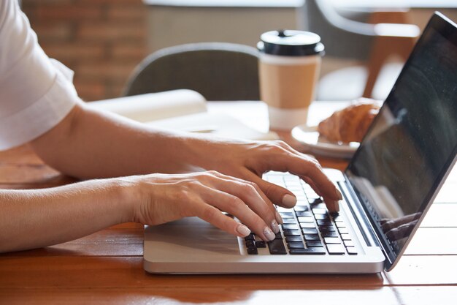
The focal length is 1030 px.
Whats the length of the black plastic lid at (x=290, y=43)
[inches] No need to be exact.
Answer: About 4 in
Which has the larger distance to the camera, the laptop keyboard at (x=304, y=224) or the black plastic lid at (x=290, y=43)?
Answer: The black plastic lid
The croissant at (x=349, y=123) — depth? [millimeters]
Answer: About 1384 mm
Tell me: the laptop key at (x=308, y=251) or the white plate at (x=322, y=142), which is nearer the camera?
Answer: The laptop key
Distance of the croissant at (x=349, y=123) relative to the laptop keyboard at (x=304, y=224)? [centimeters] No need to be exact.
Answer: About 32 cm
